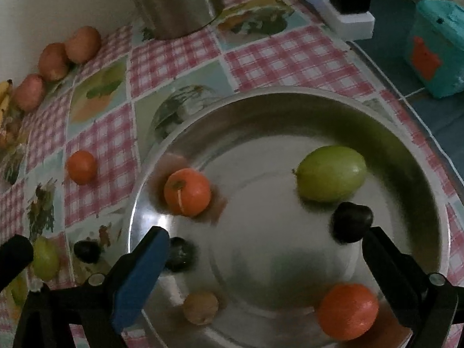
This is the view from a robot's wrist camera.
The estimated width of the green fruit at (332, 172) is 4.9 cm.
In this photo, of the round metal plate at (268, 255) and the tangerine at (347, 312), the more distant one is the round metal plate.
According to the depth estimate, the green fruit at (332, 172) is 15.2 cm from the camera.
